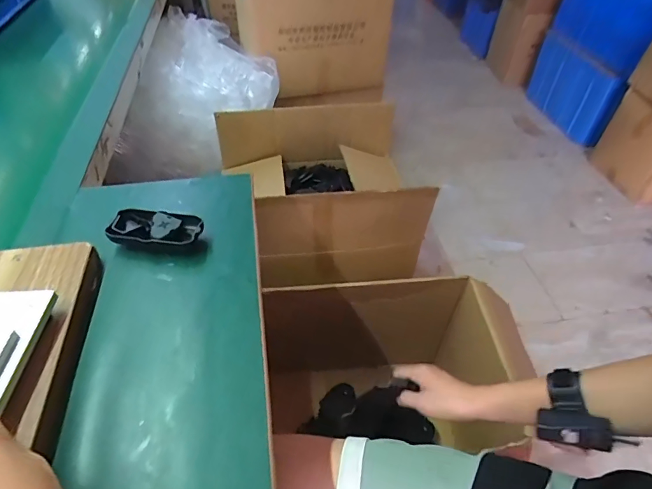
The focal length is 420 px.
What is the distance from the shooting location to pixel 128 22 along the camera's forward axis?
1.053 m

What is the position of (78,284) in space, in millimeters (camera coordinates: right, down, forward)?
(-261, 42, 446)

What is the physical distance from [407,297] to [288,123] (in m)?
0.602

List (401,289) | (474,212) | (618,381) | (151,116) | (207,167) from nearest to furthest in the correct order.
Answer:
(618,381)
(401,289)
(151,116)
(207,167)
(474,212)

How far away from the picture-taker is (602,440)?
1.433ft

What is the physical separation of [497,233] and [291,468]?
1.468 meters

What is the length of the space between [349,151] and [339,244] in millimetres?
360

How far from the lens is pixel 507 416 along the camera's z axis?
52.3 cm

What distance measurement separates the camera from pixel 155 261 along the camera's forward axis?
51.0cm

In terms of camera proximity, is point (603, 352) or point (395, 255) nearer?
point (395, 255)

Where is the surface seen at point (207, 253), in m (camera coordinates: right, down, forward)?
(-0.147, 0.012, 0.527)

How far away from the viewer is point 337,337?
1174mm

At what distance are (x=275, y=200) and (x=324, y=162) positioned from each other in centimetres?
48.4

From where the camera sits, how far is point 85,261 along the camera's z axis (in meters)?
0.469

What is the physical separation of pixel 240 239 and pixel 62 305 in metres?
0.212

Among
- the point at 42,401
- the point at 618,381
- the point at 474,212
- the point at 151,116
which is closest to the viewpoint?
the point at 42,401

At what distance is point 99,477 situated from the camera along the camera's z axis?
34.0cm

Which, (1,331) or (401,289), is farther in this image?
(401,289)

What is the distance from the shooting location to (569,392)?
1.585 feet

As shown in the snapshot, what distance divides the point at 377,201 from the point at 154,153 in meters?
0.723

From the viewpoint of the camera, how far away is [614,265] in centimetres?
160.1

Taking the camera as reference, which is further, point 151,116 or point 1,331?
point 151,116

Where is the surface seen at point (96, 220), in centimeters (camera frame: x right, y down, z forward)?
(-30.2, -3.1, 55.6)
